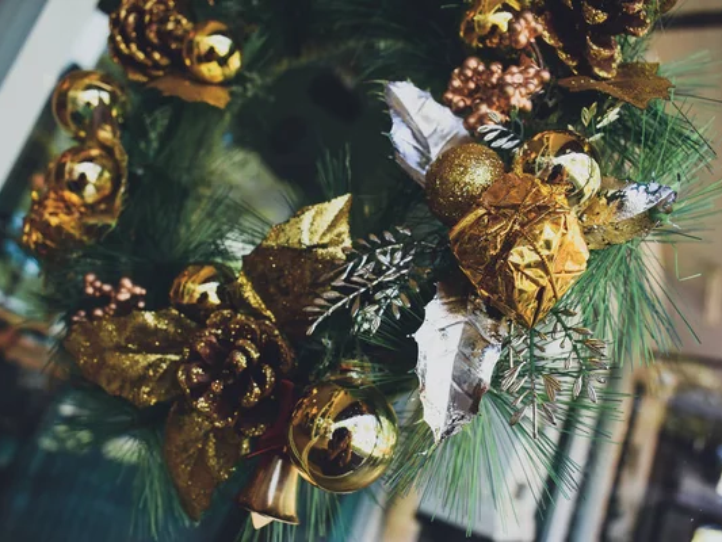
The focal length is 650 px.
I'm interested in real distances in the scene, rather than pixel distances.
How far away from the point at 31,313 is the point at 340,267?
1.26 feet

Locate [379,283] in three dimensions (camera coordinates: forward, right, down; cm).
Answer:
(36, 1, 1)

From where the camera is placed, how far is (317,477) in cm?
33

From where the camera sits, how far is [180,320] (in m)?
0.42

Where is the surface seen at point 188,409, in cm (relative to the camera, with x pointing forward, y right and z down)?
(40, -11, 9)

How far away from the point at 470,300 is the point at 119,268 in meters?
0.29

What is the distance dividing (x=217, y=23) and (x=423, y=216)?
0.21 meters

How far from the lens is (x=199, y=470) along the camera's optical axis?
15.3 inches

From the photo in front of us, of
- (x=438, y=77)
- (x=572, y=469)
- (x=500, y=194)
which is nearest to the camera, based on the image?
(x=500, y=194)

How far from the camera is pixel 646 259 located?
0.46 m

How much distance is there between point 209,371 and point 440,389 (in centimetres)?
13

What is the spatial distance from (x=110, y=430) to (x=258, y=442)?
0.18m

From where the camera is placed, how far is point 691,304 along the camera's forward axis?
474mm

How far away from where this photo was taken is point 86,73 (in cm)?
50

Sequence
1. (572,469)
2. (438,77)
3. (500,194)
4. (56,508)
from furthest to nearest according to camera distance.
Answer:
(56,508)
(438,77)
(572,469)
(500,194)

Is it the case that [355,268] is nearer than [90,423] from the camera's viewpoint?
Yes

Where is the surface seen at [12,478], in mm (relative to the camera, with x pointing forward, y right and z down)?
(648, -350, 209)

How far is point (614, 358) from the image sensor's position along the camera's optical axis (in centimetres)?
43

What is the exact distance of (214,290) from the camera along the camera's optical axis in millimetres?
415

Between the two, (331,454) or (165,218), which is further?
(165,218)

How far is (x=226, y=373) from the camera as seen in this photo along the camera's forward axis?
1.18 ft

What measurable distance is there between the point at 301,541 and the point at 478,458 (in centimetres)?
18
